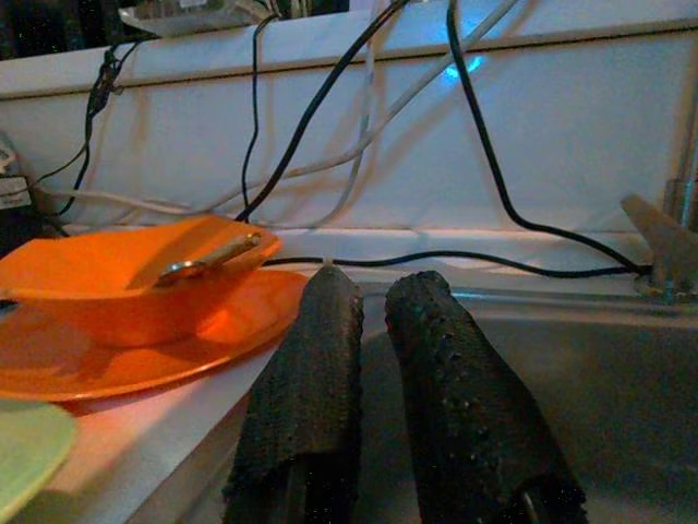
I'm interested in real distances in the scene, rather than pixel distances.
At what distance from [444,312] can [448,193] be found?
342 millimetres

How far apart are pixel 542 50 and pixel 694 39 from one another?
0.104 m

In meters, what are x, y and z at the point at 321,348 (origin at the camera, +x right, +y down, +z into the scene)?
(-0.005, 0.015, 0.070)

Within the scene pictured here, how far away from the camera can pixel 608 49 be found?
0.338 m

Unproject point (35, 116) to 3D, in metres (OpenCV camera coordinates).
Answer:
(-0.385, -0.167, 0.527)

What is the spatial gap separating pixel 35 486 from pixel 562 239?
0.386 m

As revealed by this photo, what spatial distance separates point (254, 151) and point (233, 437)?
302 millimetres

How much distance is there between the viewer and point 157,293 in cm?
24.0

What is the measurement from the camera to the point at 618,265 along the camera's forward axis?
1.218ft

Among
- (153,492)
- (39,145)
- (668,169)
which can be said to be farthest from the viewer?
(39,145)

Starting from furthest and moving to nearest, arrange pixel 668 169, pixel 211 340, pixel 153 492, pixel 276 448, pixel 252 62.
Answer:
pixel 252 62 → pixel 668 169 → pixel 211 340 → pixel 153 492 → pixel 276 448

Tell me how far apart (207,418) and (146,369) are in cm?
6.4

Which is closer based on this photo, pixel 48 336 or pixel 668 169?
pixel 48 336

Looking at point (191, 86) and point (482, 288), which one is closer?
point (482, 288)

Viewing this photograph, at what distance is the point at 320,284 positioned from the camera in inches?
3.83

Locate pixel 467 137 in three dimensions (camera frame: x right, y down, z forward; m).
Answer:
(0.103, -0.102, 0.383)

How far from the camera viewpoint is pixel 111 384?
0.244m

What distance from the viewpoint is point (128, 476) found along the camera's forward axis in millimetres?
187

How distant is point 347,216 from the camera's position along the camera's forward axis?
0.442 meters

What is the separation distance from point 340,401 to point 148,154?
1.623 feet

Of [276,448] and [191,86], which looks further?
[191,86]

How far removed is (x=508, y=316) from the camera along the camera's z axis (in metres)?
0.329

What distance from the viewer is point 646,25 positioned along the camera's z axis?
323 millimetres
